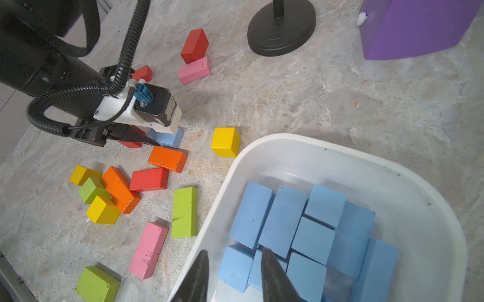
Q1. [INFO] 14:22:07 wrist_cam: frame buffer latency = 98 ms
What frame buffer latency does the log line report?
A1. 98 ms

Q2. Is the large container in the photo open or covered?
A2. Open, with no lid on.

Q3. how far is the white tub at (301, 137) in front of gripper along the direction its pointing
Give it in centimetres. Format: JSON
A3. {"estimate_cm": 9.0}

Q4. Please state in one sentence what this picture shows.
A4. The picture shows a black robotic arm over a grey surface with scattered colourful blocks, beside a white tub holding light blue blocks.

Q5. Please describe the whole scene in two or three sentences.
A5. A white tub containing several light blue blocks rests on a mottled grey surface. Red, orange, yellow, green and pink blocks are scattered to its left, near a black robotic arm with a ribbed cable. A round black base and part of a purple object are visible near the top, and dark gripper fingers appear at the bottom edge.

